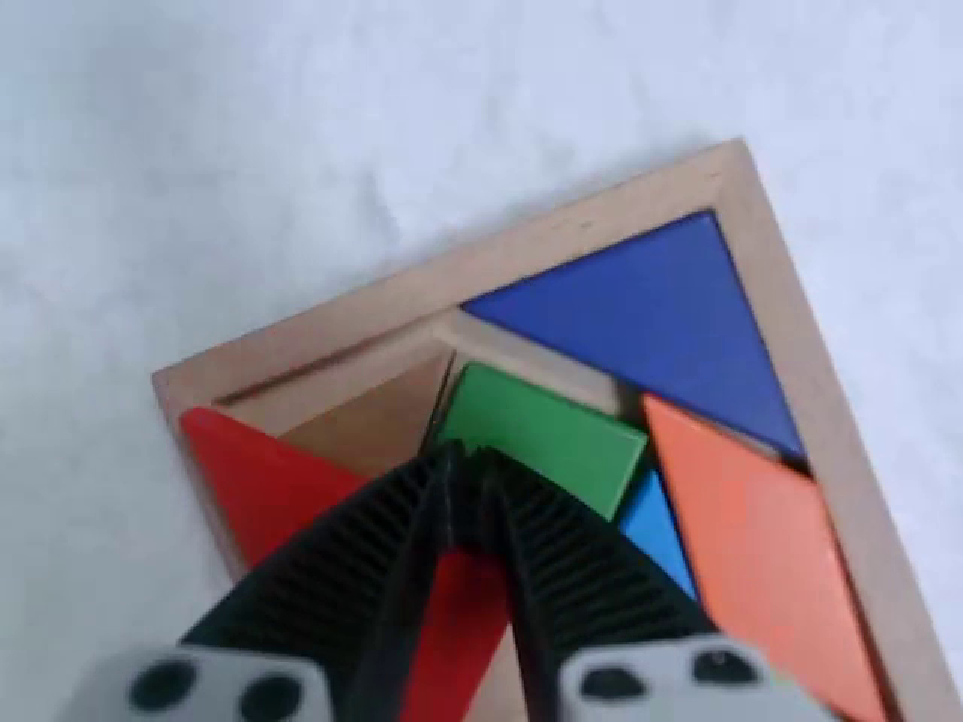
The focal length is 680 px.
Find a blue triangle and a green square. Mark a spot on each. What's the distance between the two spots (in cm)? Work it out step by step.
Blue triangle: at (632, 309), depth ≈ 12.9 cm
Green square: at (542, 429), depth ≈ 13.3 cm
Difference in the image plane ≈ 2.9 cm
Depth difference = 13.3 - 12.9 = 0.4 cm
Total distance = √(difference in the image plane² + depth difference²) = √(2.9² + 0.4²) = 2.9 cm
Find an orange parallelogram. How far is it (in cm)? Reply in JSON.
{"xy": [745, 519], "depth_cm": 13.0}
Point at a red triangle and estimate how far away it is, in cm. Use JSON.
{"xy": [264, 482], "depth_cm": 13.7}
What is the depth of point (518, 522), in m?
0.10
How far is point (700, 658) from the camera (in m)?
0.08
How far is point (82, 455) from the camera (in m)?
0.15
